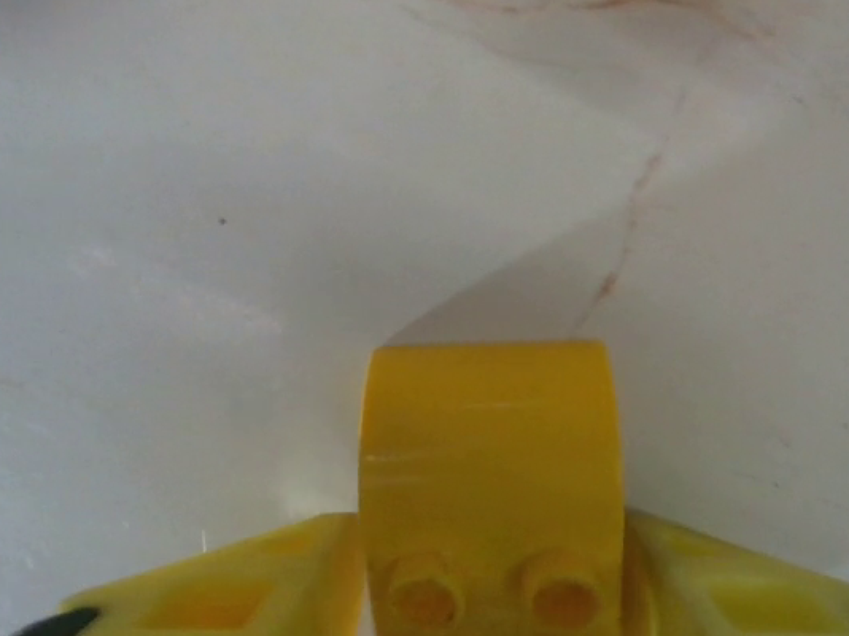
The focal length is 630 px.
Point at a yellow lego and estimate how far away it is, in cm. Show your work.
Pixel: (493, 471)
Endpoints: (361, 522), (622, 522)
Apparent span = 622 - 361 = 261 px
Physical span ≈ 3.1 cm
Depth = focal length * physical span / apparent span = 630 * 3.1 / 261 = 7.5 cm
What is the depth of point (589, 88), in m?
0.075
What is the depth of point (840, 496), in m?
0.093
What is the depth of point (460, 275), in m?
0.083
